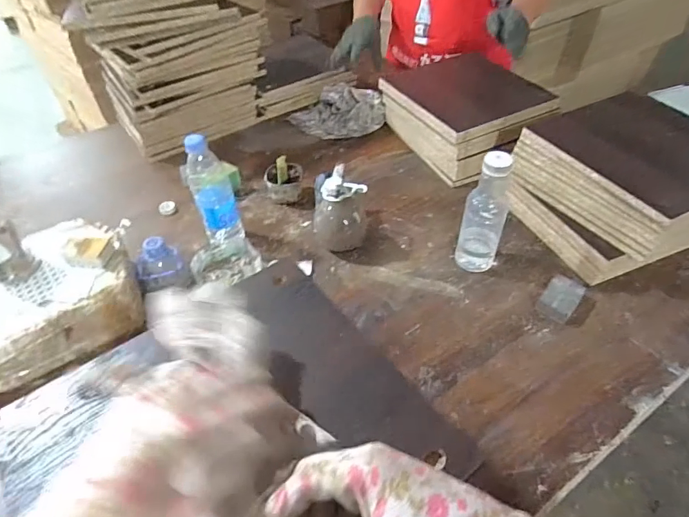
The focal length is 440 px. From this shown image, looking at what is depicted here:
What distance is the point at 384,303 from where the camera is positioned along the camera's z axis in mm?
713

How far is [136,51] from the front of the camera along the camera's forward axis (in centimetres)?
83.2

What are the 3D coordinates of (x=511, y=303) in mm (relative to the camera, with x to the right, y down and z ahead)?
(267, 73, 709)

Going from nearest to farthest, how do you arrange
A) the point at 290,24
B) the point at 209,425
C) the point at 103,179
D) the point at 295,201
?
the point at 209,425
the point at 295,201
the point at 103,179
the point at 290,24

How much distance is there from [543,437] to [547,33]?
2.025m

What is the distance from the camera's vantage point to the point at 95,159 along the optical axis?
1042 mm

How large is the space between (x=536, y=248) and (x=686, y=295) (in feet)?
0.822

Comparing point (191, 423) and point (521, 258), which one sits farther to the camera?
point (521, 258)

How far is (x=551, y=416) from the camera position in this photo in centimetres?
58.5

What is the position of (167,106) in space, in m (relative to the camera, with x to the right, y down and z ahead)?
(-0.378, -0.325, 0.945)

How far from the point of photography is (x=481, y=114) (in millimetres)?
1001

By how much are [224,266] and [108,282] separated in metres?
0.170

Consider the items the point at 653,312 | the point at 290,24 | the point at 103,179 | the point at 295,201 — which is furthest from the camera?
the point at 290,24

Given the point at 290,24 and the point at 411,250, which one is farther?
the point at 290,24

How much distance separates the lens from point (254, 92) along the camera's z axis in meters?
1.057

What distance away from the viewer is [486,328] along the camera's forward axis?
2.248ft

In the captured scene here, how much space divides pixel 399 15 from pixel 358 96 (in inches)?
13.38

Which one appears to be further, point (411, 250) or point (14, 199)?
point (14, 199)

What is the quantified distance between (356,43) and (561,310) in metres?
0.761

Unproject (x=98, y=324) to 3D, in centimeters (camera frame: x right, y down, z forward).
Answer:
(-35.6, 9.6, 64.2)

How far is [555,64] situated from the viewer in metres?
2.050

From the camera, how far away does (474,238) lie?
0.753 m

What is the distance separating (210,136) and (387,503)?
0.987 meters
